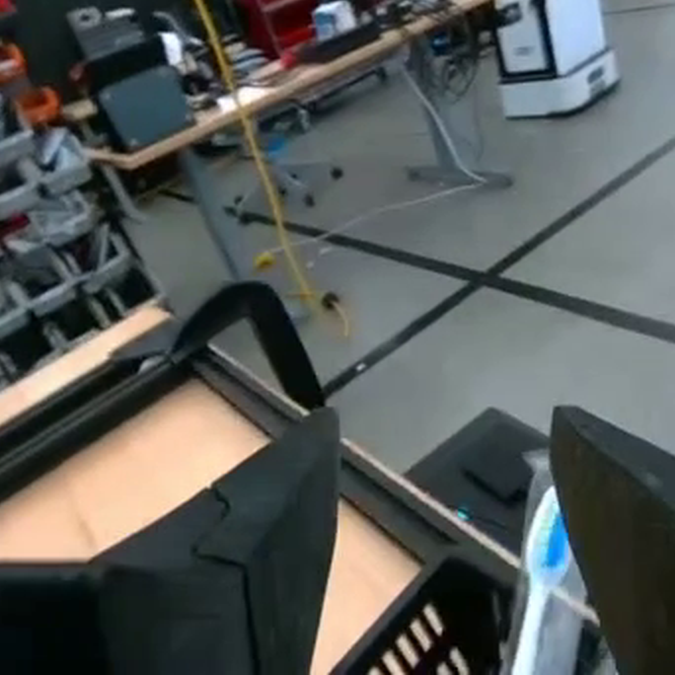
Operator: sideways move needed to align with the toothbrush at 547,553? Tell me briefly.
Robot: About 38 mm to the right.
Operator: Need the vertical delta between the gripper's pointing axis and the toothbrush at 547,553 in gripper coordinates. Answer in a sentence.
Robot: You need 74 mm down.
Operator: Tell me the distance between the camera and the black basket at 443,626. Tell me briefly.
Robot: 219 mm.
Operator: How far in the gripper's pointing direction does the toothbrush at 547,553 lie beyond the fingertips? Tell me briefly.
Robot: 57 mm forward.
Operator: Up or down in the image to point at the black basket at 443,626? Answer in a sentence.
Robot: It has to go down to point at the black basket at 443,626.
